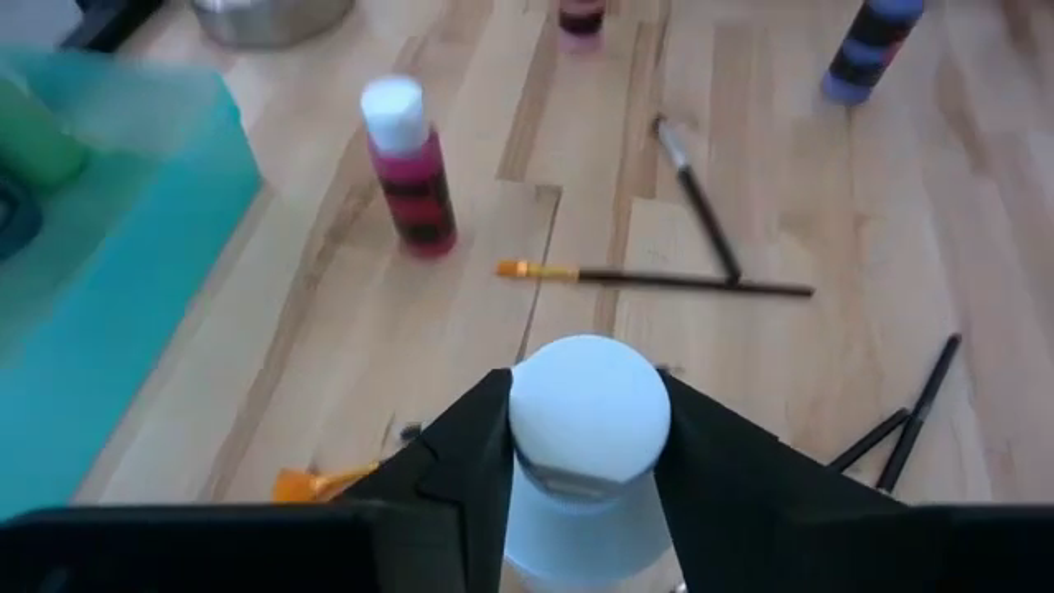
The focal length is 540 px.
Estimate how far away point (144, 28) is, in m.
0.42
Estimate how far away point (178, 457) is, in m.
0.25
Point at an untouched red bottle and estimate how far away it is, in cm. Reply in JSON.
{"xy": [404, 139], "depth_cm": 23.3}
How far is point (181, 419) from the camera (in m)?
0.26
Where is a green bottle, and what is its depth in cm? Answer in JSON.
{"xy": [41, 154], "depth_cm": 31.7}
